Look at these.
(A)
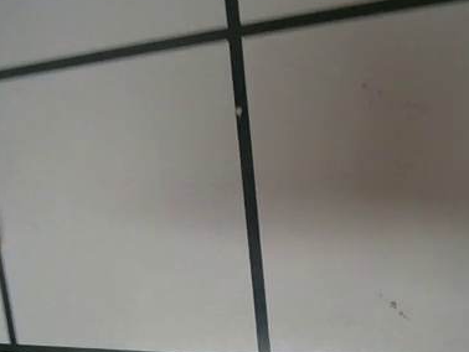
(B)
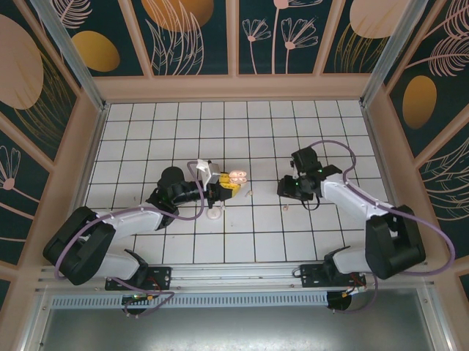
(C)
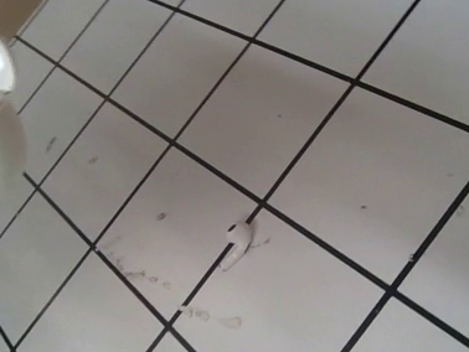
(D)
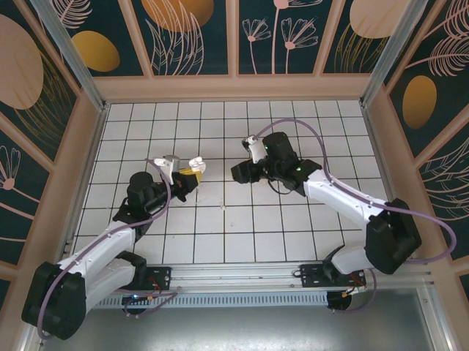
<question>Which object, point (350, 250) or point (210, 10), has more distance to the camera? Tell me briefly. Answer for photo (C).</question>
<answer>Measured from the camera, the farther of point (350, 250) and point (210, 10) is point (210, 10).</answer>
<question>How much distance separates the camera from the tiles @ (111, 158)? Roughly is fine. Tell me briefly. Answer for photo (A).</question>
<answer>Measured from the camera, the tiles @ (111, 158) is 16 cm away.</answer>
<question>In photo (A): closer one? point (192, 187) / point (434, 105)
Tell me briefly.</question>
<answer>Of point (192, 187) and point (434, 105), the lower depth value goes to point (434, 105).</answer>
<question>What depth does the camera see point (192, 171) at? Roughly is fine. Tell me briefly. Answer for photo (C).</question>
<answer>The range from the camera to point (192, 171) is 36 cm.</answer>
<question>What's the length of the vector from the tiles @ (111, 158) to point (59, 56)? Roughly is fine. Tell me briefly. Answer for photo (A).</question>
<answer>Measured in 3D, the distance from the tiles @ (111, 158) to point (59, 56) is 4 cm.</answer>
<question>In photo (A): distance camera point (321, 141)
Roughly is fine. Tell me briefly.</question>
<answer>Point (321, 141) appears at a camera distance of 14 cm.</answer>
